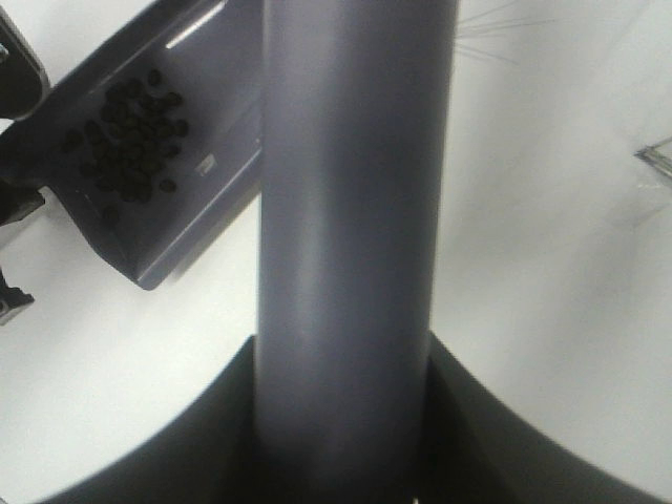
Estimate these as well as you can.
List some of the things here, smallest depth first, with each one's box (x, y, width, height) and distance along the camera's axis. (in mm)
- dark coffee bean: [174, 120, 16, 18]; 304 mm
- dark coffee bean: [163, 92, 21, 15]; 304 mm
- dark coffee bean: [147, 69, 16, 18]; 306 mm
- dark coffee bean: [156, 124, 20, 16]; 307 mm
- dark coffee bean: [161, 144, 20, 15]; 307 mm
- dark coffee bean: [159, 178, 18, 15]; 307 mm
- dark coffee bean: [143, 140, 15, 14]; 309 mm
- dark coffee bean: [125, 79, 19, 20]; 309 mm
- dark coffee bean: [141, 159, 22, 17]; 310 mm
- dark coffee bean: [125, 129, 19, 16]; 311 mm
- dark coffee bean: [135, 184, 18, 20]; 311 mm
- dark coffee bean: [127, 145, 18, 16]; 311 mm
- dark coffee bean: [113, 103, 15, 21]; 312 mm
- dark coffee bean: [109, 124, 18, 16]; 313 mm
- dark coffee bean: [101, 104, 15, 19]; 313 mm
- dark coffee bean: [92, 142, 18, 19]; 315 mm
- dark coffee bean: [96, 176, 18, 16]; 316 mm
- dark coffee bean: [102, 206, 18, 22]; 316 mm
- dark coffee bean: [79, 162, 18, 15]; 317 mm

